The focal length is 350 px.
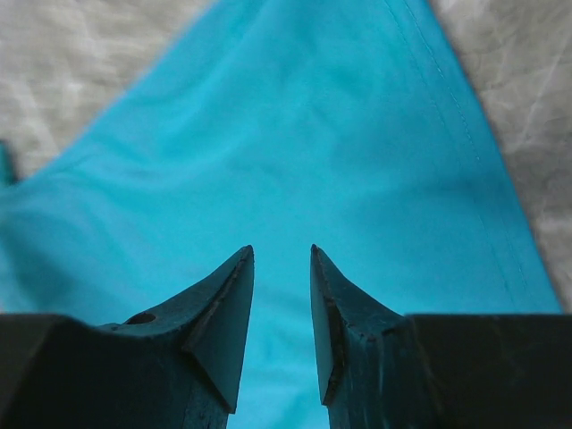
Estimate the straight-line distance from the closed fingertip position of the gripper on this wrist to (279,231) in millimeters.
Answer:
74

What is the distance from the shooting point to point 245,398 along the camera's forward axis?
0.969ft

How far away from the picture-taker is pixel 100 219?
0.302 meters

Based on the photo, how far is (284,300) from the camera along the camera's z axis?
0.787 feet

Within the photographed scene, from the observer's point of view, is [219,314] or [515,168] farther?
[515,168]

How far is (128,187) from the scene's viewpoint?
0.273 meters

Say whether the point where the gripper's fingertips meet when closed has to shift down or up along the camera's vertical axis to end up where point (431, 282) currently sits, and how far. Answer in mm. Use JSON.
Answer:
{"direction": "down", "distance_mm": 19}

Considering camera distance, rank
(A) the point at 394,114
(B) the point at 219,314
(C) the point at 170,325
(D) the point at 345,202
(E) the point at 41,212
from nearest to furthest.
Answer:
(C) the point at 170,325
(B) the point at 219,314
(A) the point at 394,114
(D) the point at 345,202
(E) the point at 41,212

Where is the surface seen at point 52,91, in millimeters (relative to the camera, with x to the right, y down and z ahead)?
(-192, -97, 277)

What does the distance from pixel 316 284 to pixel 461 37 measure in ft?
0.402

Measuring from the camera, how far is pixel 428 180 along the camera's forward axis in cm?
17.3

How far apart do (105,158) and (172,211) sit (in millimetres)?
72

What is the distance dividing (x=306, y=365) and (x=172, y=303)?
0.620 feet

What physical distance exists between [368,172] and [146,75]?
0.524 ft

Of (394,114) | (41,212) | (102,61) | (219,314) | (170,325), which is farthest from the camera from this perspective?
(41,212)

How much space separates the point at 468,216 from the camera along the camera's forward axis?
171mm

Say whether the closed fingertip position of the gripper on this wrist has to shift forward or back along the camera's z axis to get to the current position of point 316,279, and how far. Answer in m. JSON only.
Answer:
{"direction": "back", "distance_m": 0.033}

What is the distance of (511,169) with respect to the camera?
156 millimetres

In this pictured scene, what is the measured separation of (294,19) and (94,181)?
0.213 m

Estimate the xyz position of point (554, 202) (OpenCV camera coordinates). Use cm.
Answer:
(11.5, -0.5, 15.3)

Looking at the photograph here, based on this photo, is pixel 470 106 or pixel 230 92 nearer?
pixel 470 106

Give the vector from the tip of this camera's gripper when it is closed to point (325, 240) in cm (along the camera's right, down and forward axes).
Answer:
(2.5, -0.2, 6.1)

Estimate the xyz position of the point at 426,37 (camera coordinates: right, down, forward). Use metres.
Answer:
(0.059, -0.078, 0.154)

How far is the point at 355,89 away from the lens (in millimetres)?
175

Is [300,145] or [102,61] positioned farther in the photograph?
[102,61]

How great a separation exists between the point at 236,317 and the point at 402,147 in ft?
0.378

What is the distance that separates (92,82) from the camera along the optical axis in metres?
0.254
